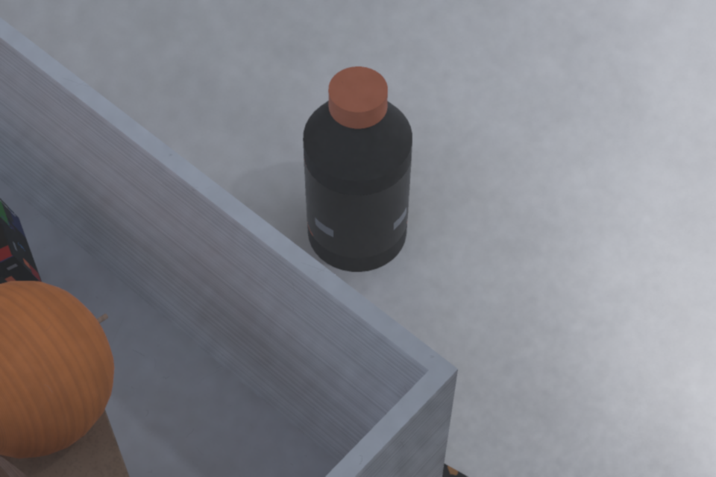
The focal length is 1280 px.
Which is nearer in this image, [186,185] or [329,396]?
[186,185]

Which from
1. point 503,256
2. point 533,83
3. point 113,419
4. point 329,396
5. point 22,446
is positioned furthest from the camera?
point 533,83

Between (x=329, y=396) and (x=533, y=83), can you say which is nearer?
(x=329, y=396)

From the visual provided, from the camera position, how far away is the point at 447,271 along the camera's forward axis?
2.409 ft

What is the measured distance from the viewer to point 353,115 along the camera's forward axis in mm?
638

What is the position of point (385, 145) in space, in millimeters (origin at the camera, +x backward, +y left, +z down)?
(-657, -14, -48)

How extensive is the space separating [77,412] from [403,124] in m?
0.235

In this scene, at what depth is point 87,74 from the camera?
2.674ft

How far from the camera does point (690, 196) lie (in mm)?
764

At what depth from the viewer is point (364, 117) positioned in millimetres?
640

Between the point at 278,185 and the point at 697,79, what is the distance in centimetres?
27.6

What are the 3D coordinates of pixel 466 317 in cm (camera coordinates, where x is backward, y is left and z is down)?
(-71.7, -6.1, 4.4)

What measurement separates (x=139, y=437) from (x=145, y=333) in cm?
6.2

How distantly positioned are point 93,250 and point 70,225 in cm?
1.9

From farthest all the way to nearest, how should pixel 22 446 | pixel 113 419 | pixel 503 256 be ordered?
pixel 503 256, pixel 113 419, pixel 22 446

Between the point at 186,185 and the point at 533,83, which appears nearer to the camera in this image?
the point at 186,185

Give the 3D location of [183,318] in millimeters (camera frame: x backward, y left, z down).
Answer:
(-687, 93, 43)

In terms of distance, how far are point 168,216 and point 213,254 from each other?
30 millimetres

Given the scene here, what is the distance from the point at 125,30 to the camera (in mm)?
836

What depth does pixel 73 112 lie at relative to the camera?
1.964 ft

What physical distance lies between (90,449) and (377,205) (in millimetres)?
200

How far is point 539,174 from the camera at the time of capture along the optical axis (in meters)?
0.773

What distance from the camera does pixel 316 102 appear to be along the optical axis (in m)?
0.803
